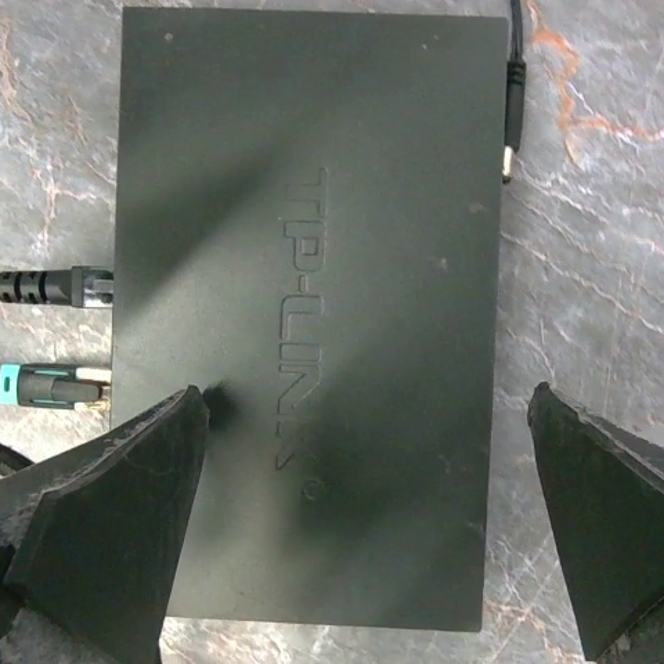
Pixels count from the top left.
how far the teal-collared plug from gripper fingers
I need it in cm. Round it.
About 10 cm.

